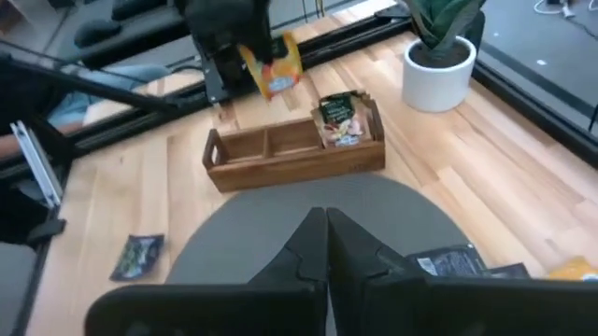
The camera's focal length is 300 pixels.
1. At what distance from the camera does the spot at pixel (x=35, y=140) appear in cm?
52.1 cm
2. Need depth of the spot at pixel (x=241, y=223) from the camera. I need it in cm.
41.0 cm
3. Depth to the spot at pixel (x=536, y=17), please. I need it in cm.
193.7 cm
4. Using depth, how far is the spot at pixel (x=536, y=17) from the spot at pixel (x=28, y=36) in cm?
510.1 cm
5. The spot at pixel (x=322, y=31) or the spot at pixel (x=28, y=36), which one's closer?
the spot at pixel (x=322, y=31)
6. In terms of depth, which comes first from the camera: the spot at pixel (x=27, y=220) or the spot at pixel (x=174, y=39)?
the spot at pixel (x=27, y=220)
